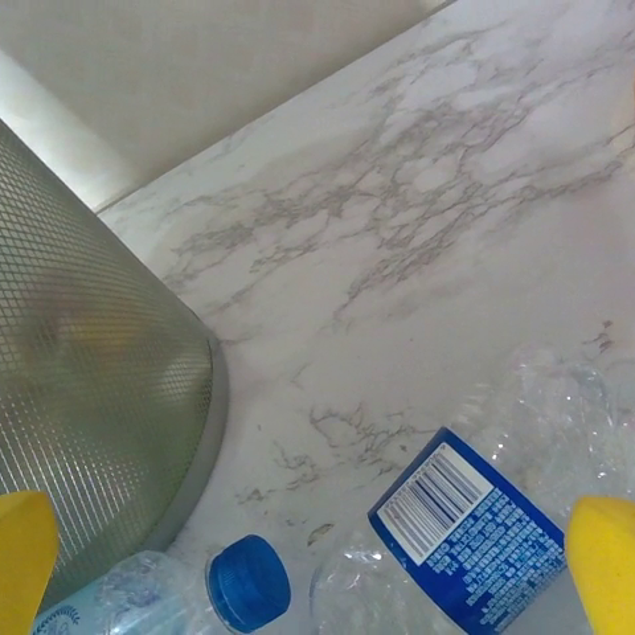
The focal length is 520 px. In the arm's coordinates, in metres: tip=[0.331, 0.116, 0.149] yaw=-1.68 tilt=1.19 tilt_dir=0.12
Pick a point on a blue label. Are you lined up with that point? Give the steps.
Blue label: at (474, 523)
Going straight down, the gripper lands at: (453, 610)
Gap right in the picture ≈ 0.012 m
Gap up in the picture ≈ 0.020 m
Picture right, in the arm's axes = (cos(yaw), sin(yaw)) = (cos(-1.68), sin(-1.68)) = (-0.109, -0.994)
Picture up, in the arm's axes = (-sin(yaw), cos(yaw)) = (0.994, -0.109)
Move = gap right × picture right + gap up × picture up = 0.012 × (-0.109, -0.994) + 0.020 × (0.994, -0.109) = (0.019, -0.014) m
Target = tip + move = (0.331, 0.116) + (0.019, -0.014) = (0.350, 0.102) m
Distance to move = √(0.019² + (-0.014)²) = 0.024 m
Lined up (within 0.02 m)? 0.024 ≥ 0.02, so no
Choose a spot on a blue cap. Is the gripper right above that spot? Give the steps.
Blue cap: at (249, 581)
Going straight down, the gripper lands at: (453, 610)
Gap right in the picture ≈ -0.076 m
Gap up in the picture ≈ 0.017 m
Picture right, in the arm's axes = (cos(yaw), sin(yaw)) = (cos(-1.68), sin(-1.68)) = (-0.109, -0.994)
Picture up, in the arm's axes = (-sin(yaw), cos(yaw)) = (0.994, -0.109)
Move = gap right × picture right + gap up × picture up = -0.076 × (-0.109, -0.994) + 0.017 × (0.994, -0.109) = (0.025, 0.074) m
Target = tip + move = (0.331, 0.116) + (0.025, 0.074) = (0.356, 0.190) m
Distance to move = √(0.025² + 0.074²) = 0.078 m
Lined up (within 0.02 m)? 0.078 ≥ 0.02, so no
